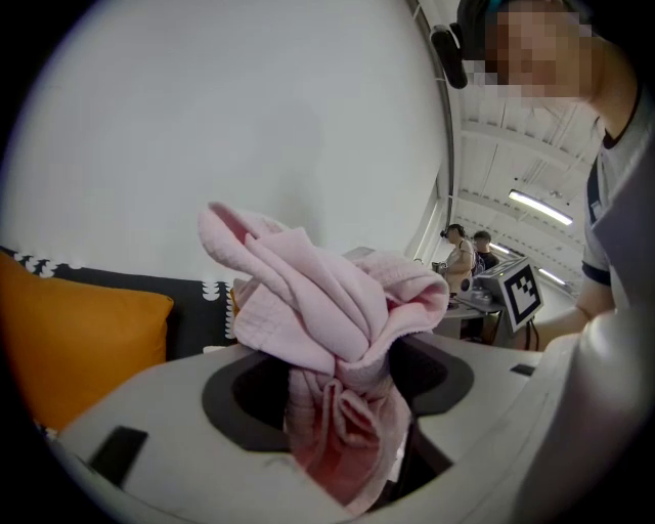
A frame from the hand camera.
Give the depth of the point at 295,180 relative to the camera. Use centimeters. 47.4 centimeters.
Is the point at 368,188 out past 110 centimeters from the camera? No.
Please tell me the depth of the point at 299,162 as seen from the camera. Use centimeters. 45.7 centimeters.
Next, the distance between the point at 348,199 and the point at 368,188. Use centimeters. 17.8 centimeters.
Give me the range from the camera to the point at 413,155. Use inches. 40.3 inches.
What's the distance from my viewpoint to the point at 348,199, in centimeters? 68.5 centimeters.
